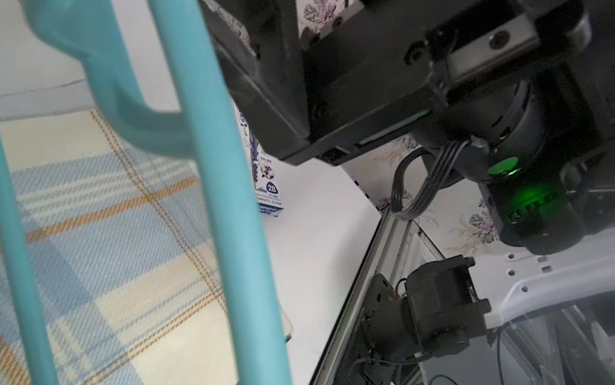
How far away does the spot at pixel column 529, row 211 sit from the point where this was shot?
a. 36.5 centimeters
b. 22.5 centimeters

b

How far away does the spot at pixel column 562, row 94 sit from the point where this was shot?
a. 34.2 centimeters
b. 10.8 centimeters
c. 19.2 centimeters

c

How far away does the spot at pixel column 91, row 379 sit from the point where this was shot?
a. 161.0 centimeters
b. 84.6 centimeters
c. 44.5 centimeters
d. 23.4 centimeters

d

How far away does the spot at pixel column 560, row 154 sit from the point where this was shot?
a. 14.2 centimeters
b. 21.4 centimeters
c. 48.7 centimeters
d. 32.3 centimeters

b

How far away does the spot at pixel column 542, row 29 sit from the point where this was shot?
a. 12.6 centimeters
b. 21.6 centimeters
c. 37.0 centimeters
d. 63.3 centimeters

a

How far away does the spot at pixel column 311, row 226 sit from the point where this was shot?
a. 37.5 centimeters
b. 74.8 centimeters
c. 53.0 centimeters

c

